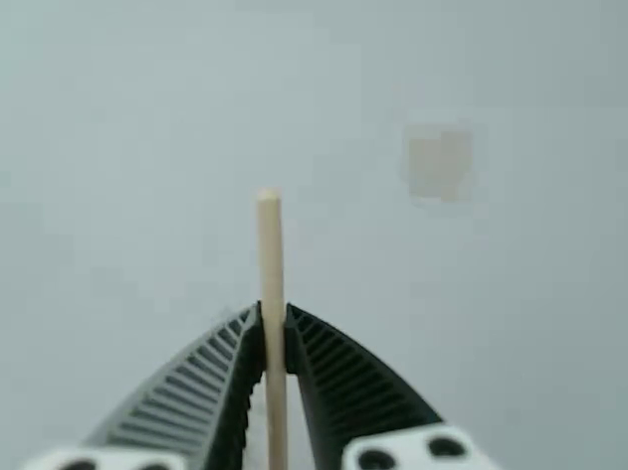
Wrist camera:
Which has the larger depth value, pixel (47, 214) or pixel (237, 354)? Pixel (47, 214).
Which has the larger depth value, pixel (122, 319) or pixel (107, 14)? Pixel (122, 319).
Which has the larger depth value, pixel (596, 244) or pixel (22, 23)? Pixel (596, 244).
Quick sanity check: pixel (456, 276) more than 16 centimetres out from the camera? Yes
